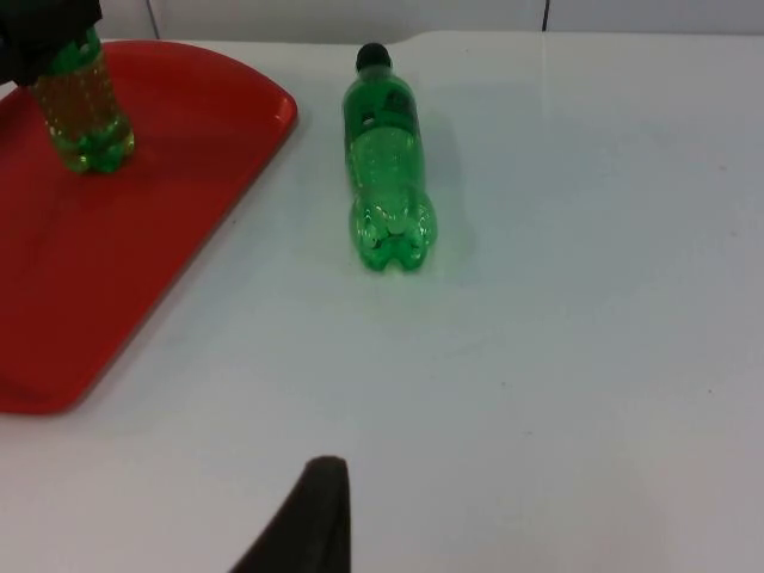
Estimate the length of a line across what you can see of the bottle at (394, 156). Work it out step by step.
Physical span ≈ 5.7 cm
Endpoints: (346, 160), (423, 154)
Span in the image = √((423 - 346)² + (160 - 154)²) = 77 px
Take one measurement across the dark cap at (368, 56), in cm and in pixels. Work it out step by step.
Physical span ≈ 2.6 cm
Endpoints: (357, 58), (388, 54)
Span in the image = √((388 - 357)² + (58 - 54)²) = 31 px
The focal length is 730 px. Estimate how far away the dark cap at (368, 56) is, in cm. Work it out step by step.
Depth = focal length · physical span / span in the image = 730 · 2.6 / 31 = 61.2 cm
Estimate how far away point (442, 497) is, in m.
0.40
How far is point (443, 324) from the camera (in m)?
0.48
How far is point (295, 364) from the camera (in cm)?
46.5
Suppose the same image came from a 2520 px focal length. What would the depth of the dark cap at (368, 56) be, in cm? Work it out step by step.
Depth = focal length · physical span / span in the image = 2520 · 2.6 / 31 = 211.4 cm
